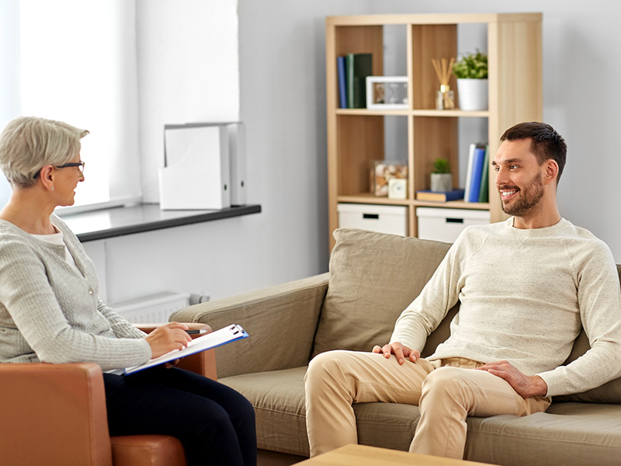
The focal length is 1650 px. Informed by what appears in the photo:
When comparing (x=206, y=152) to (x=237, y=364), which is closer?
(x=237, y=364)

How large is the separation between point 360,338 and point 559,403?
0.89m

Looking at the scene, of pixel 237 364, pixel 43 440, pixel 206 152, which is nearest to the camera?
pixel 43 440

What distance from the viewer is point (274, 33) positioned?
7466 mm

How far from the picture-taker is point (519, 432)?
3.86m

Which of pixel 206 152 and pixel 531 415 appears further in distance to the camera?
pixel 206 152

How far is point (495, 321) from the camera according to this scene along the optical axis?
14.6ft

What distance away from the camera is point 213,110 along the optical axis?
7.14 metres

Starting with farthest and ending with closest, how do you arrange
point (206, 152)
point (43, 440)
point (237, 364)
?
1. point (206, 152)
2. point (237, 364)
3. point (43, 440)

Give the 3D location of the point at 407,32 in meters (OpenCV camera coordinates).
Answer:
(0.46, -0.95, 7.85)

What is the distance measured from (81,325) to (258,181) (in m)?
3.66

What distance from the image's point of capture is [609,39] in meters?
7.37

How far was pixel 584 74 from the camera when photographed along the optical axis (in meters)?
7.51

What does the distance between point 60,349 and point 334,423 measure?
2.80ft

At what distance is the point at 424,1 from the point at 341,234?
9.91ft

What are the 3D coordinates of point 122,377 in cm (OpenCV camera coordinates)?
(-44, 34, 387)

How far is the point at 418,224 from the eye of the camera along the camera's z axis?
7.65 m

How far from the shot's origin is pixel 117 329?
4253mm

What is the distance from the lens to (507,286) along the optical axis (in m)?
4.48

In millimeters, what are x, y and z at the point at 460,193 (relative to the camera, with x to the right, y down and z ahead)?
(696, -185, 7670)

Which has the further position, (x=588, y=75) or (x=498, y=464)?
(x=588, y=75)

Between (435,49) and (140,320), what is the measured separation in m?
2.15

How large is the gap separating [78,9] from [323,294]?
211 centimetres
